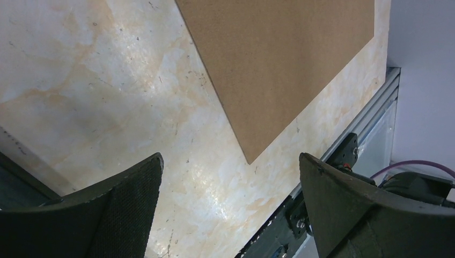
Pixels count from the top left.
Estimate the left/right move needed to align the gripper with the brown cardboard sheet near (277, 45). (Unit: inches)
right by 1.8 in
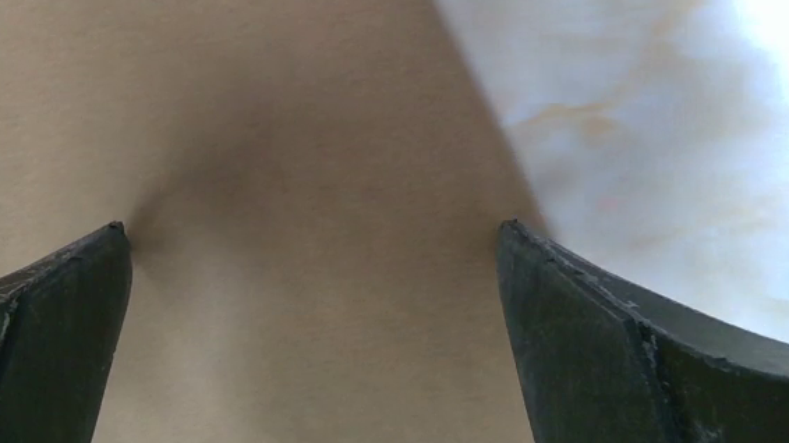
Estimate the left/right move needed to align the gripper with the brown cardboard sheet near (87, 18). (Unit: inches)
left by 2.4 in
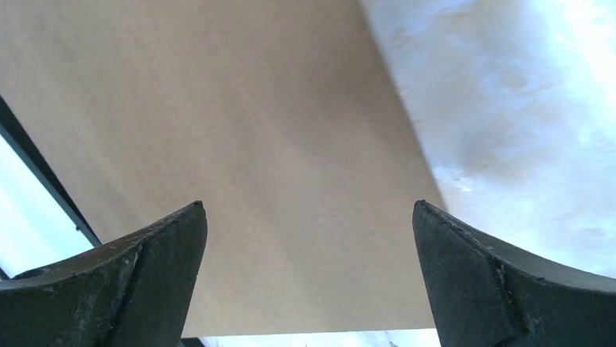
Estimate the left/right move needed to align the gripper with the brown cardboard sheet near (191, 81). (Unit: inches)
left by 2.9 in
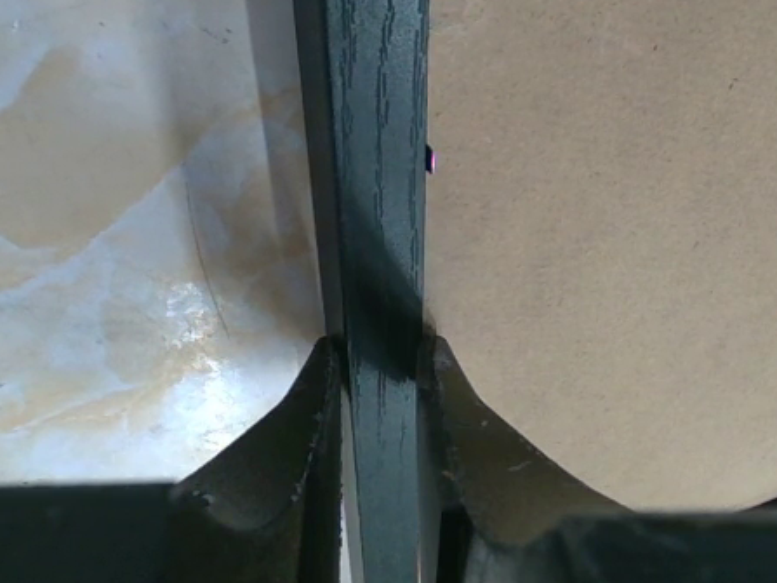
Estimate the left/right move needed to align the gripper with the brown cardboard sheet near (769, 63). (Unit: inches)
right by 2.8 in
